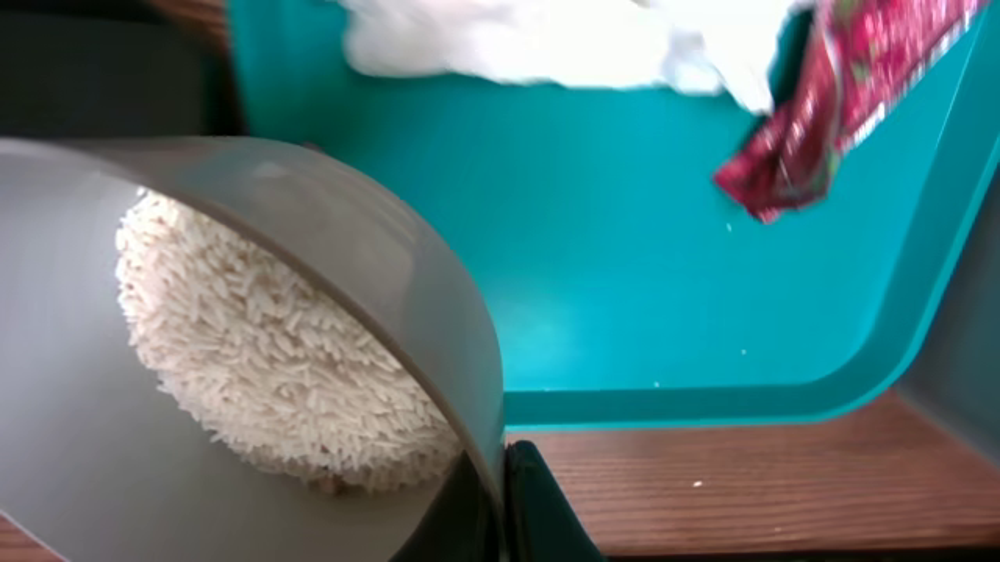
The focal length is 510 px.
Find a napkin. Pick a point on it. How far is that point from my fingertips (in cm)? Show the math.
Where the fingertips would meet: at (497, 462), depth ≈ 9.5 cm
Napkin: at (516, 39), depth ≈ 17.4 cm
Ahead = object depth - fingertip depth = 17.4 - 9.5 = 7.9 cm
Right of the fingertips ≈ 0.6 cm
Down from the fingertips ≈ -11.7 cm
Total distance = √(ahead² + right² + down²) = √(7.9² + 0.6² + (-11.7)²) = 14.1 cm
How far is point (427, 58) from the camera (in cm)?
17.3
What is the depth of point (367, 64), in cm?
17.5
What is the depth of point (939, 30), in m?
0.170
